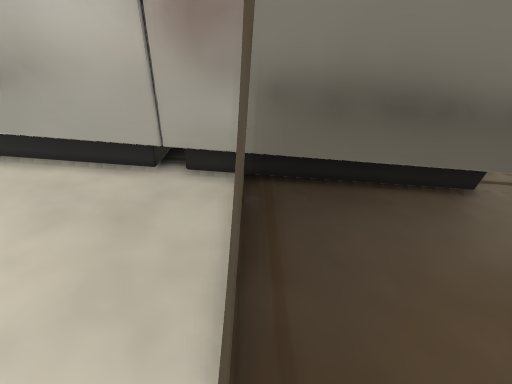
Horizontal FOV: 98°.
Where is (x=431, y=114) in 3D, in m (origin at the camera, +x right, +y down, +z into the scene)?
(0.297, -0.131, 0.377)

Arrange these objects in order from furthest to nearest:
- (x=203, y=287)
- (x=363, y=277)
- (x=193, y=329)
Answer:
(x=363, y=277) → (x=203, y=287) → (x=193, y=329)

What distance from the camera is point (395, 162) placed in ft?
1.40

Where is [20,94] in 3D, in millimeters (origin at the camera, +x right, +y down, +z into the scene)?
(-372, -154, 352)

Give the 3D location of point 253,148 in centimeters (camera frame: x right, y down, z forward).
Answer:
(-0.5, -7.9, 40.7)

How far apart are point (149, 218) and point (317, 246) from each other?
0.814 ft

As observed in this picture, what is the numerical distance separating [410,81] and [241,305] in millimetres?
406

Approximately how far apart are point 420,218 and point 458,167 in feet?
0.48

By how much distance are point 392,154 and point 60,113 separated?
0.58 meters

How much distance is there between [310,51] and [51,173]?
1.615 ft

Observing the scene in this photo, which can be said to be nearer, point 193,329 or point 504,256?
point 193,329

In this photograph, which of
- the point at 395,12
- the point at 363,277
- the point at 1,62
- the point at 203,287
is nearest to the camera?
the point at 203,287

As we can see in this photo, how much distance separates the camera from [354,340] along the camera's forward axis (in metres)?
0.21

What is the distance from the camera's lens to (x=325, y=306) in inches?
9.46

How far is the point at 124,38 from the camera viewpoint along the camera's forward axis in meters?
0.31

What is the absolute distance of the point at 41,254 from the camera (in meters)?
0.26

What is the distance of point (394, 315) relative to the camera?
0.24 m

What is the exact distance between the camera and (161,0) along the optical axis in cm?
29.2

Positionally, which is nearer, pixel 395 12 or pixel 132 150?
pixel 395 12

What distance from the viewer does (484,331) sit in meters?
0.23

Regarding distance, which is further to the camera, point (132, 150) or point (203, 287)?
point (132, 150)

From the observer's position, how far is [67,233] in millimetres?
293

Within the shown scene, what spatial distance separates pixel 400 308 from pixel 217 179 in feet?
1.13
